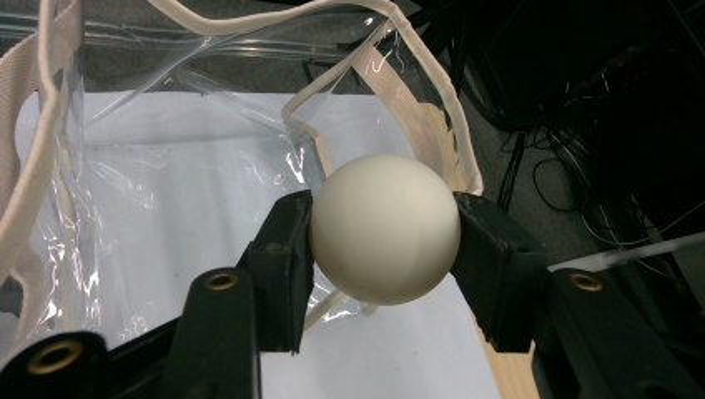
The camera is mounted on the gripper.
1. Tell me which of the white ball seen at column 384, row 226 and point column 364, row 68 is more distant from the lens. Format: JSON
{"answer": "point column 364, row 68"}
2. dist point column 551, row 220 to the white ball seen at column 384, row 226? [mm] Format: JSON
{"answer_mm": 1608}
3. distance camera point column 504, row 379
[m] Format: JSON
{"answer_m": 0.407}
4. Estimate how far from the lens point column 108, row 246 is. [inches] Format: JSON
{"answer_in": 11.9}
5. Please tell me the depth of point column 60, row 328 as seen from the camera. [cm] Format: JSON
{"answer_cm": 27.0}
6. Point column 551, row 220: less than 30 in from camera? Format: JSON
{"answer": false}
